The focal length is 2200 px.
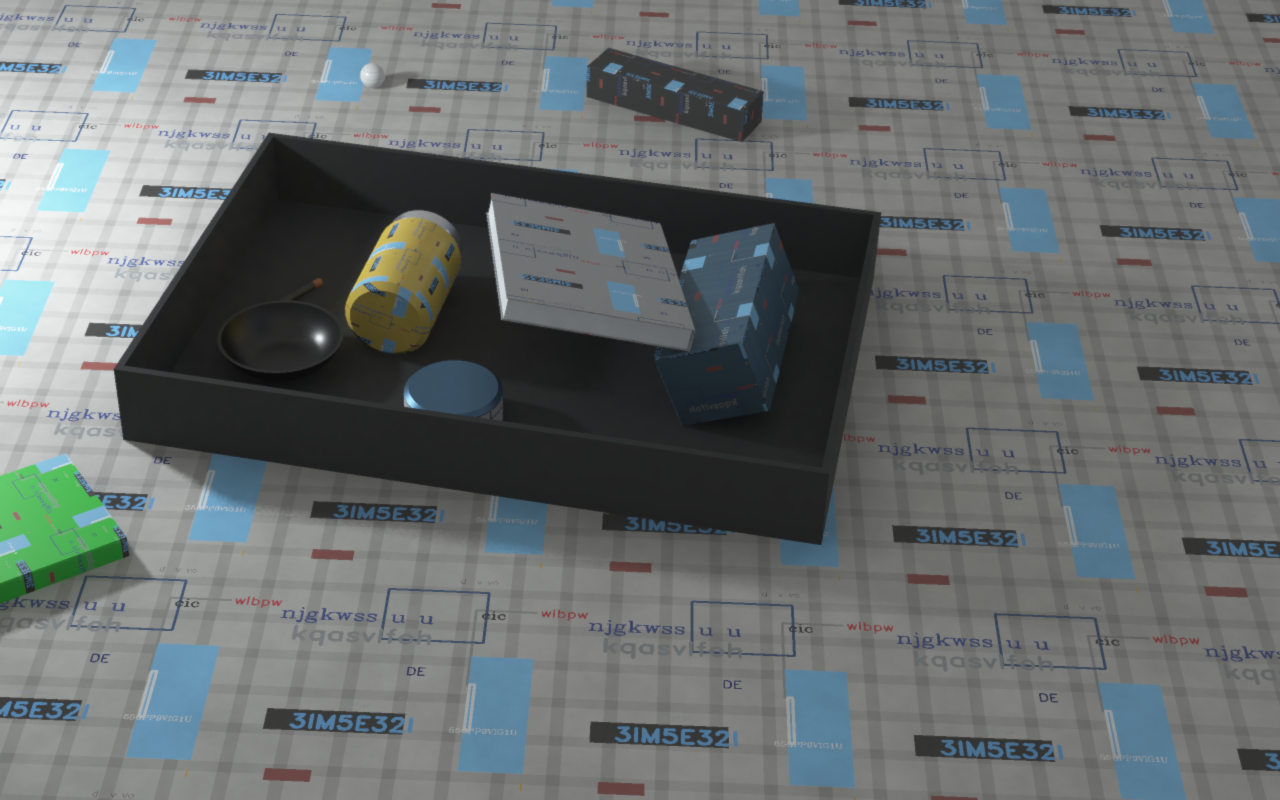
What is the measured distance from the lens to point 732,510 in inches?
70.58

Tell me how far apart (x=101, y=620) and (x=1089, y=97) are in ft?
4.126

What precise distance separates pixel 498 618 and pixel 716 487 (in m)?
0.210

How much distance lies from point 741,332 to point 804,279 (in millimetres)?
260

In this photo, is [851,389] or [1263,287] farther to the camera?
[1263,287]

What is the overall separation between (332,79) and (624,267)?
59.2 centimetres

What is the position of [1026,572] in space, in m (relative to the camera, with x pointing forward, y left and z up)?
(1.778, -0.312, -0.139)

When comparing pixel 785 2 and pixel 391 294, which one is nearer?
pixel 391 294

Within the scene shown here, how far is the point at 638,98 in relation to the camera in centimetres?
234.0

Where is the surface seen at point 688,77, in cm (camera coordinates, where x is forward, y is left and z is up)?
(233.5, -5.1, 34.2)

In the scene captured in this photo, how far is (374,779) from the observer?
62.03 inches

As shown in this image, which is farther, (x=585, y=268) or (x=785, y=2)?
(x=785, y=2)

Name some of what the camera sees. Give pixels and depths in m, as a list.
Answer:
- book (586, 273): 1.910 m
- box (675, 94): 2.314 m

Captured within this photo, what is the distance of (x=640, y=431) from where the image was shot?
190.4 cm

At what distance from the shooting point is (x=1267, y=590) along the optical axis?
1.770m

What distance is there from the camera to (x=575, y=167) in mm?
2256

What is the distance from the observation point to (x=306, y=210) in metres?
2.168

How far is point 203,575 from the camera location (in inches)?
68.60
